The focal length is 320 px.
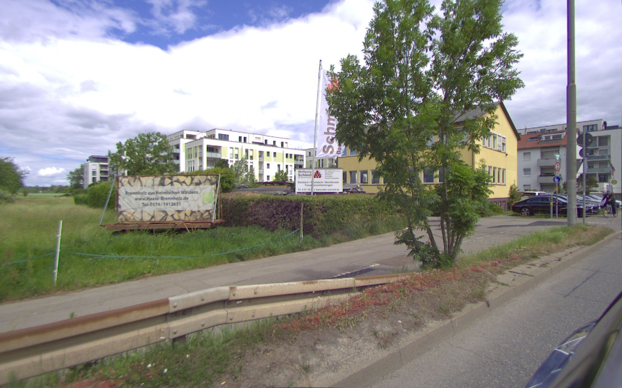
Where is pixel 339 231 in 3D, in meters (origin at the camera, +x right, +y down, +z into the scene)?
(1.41, 1.74, 14.12)

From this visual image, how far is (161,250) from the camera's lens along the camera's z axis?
35.6ft

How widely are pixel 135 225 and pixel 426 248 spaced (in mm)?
11969

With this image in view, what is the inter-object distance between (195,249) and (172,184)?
505 centimetres

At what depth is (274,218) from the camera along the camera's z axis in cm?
1440

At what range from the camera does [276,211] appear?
1443 centimetres

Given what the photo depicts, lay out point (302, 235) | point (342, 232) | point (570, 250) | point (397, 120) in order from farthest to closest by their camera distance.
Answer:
point (342, 232) → point (302, 235) → point (570, 250) → point (397, 120)

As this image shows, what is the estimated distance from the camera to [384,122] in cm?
522

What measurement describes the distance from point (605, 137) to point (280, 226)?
9499 cm

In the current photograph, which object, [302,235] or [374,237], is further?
[374,237]

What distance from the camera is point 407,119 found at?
5001 mm

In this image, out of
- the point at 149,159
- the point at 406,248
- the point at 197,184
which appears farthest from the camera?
the point at 149,159

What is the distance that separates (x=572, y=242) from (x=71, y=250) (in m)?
14.4

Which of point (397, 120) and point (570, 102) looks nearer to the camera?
point (397, 120)

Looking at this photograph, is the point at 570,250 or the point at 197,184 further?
the point at 197,184

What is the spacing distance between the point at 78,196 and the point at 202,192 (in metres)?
51.3

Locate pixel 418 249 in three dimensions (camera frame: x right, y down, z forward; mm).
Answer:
(3929, 2002, 11299)

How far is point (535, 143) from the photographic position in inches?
2143

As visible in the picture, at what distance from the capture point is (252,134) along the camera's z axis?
256ft

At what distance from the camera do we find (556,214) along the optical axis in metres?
21.6

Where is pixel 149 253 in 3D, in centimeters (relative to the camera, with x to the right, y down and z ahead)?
(-528, 203, 1079)

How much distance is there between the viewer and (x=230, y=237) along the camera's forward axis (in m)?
13.1

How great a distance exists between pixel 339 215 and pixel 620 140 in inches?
3543
